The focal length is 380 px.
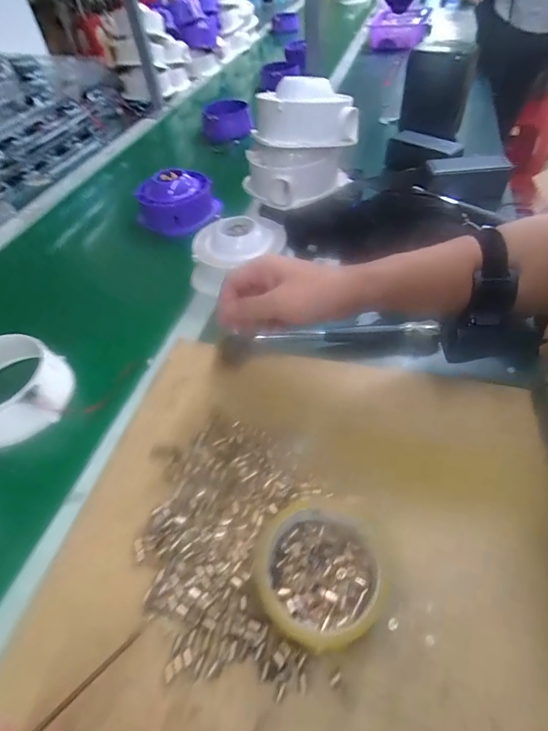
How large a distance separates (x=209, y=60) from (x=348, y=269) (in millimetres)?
1396

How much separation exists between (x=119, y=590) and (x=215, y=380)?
21.1 centimetres

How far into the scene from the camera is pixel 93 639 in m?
0.276

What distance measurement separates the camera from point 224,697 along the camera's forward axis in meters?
0.255

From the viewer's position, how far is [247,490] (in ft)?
1.109

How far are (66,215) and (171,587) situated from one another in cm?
102.6

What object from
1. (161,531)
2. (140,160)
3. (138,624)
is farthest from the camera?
(140,160)

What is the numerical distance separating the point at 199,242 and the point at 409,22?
1.328m

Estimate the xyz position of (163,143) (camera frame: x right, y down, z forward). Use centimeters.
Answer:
(-34.6, -69.8, 118.8)

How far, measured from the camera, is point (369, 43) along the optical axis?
1.343 metres

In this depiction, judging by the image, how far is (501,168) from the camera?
0.609 m

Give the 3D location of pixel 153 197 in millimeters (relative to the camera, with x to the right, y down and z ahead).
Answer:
(-208, -290, 652)

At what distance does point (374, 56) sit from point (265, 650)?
1685 mm

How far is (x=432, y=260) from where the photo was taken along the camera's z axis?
34.4 centimetres

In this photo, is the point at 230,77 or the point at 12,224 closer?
the point at 12,224

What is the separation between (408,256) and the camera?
348mm

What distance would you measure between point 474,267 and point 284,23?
201.5cm

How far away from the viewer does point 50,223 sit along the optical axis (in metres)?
0.967

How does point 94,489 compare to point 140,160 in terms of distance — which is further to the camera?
point 140,160

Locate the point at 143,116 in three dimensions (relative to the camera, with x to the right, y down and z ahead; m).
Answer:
(-0.365, -0.698, 1.060)

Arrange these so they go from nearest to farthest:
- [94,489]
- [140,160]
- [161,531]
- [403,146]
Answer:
1. [161,531]
2. [94,489]
3. [403,146]
4. [140,160]

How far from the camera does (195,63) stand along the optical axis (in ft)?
4.039

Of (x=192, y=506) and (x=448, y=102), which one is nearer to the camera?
(x=192, y=506)
